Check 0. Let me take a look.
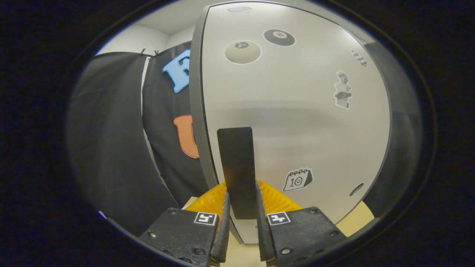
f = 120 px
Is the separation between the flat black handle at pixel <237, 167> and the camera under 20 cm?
yep
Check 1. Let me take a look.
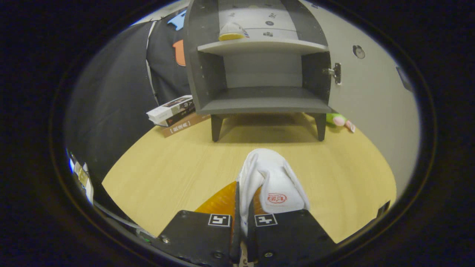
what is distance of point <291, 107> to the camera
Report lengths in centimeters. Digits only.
22.1
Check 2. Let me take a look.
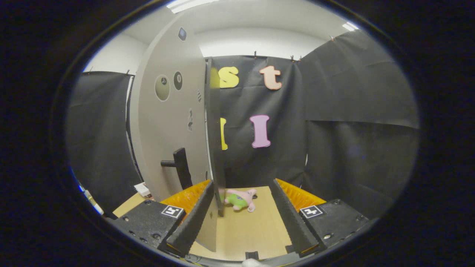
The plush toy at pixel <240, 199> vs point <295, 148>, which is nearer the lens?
plush toy at pixel <240, 199>
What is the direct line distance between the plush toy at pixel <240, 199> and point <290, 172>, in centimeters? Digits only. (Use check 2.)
59.7
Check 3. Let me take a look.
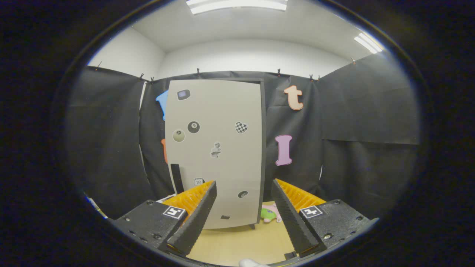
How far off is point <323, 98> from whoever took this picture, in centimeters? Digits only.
91.4
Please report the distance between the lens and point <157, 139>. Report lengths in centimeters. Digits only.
88.4
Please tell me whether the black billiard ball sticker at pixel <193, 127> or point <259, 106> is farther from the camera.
point <259, 106>
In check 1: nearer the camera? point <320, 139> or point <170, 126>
point <320, 139>
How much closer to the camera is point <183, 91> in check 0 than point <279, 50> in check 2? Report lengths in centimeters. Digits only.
23.8
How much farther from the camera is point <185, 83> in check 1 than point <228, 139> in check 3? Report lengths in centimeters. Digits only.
29.4
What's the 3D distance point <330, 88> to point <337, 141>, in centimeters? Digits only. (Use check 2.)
44.3
